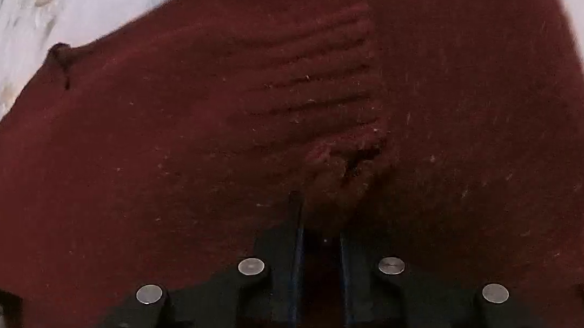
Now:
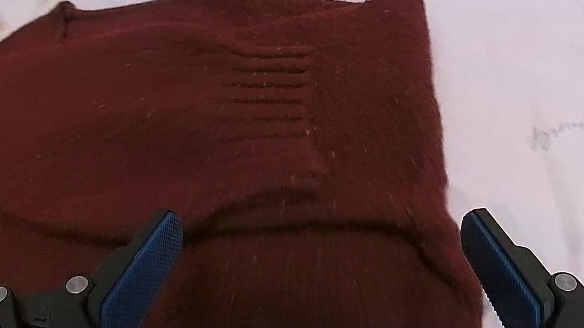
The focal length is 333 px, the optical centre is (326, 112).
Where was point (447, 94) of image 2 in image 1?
[583, 54]
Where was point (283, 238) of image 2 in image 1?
hidden
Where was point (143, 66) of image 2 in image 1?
[162, 112]
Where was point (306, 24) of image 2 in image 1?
out of view
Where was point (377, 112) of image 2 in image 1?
[520, 118]
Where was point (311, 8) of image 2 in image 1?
out of view
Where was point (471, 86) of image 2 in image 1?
out of view
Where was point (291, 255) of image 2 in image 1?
out of view
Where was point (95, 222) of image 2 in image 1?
out of view
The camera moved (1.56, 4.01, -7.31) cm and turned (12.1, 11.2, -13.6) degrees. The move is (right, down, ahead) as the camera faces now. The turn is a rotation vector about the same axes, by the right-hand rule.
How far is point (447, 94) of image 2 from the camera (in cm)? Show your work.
Same point in image 1: (583, 54)
Lens distortion: too large to triangulate
Depth ≈ 22.2 cm
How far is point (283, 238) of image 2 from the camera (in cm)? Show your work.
Same point in image 1: hidden, so can't triangulate
Depth ≈ 16.5 cm
